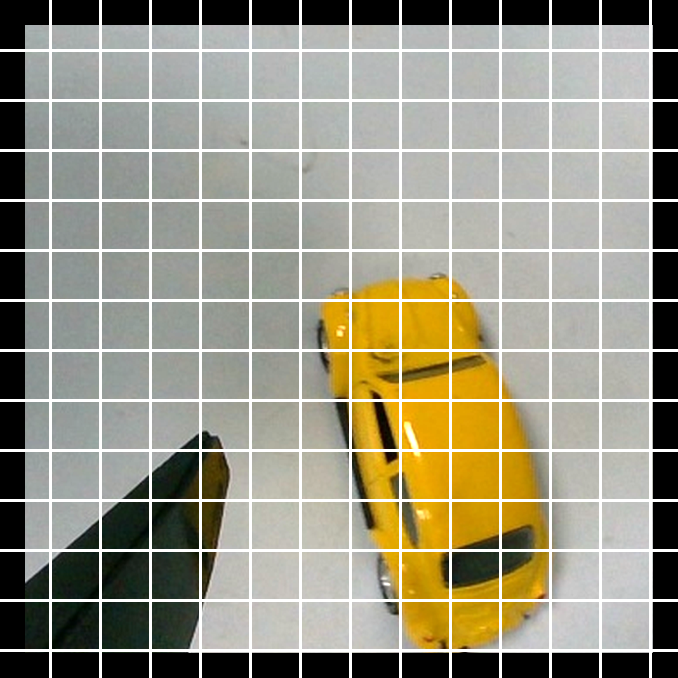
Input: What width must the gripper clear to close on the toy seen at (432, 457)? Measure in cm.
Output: Probably around 4.9 centimetres.
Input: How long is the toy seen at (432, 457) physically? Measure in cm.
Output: 10.2 centimetres.
